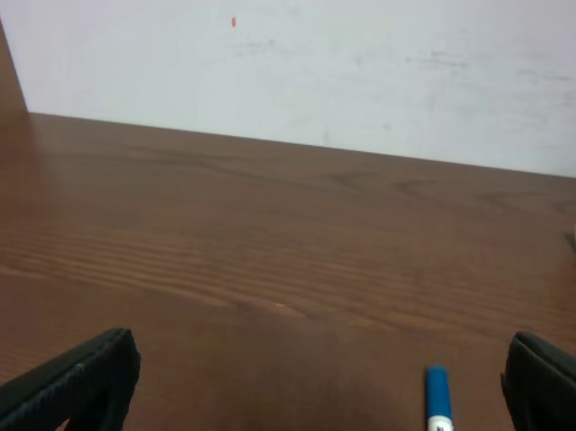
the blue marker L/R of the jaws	right
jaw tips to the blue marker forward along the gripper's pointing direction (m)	0.104
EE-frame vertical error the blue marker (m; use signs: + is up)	-0.152
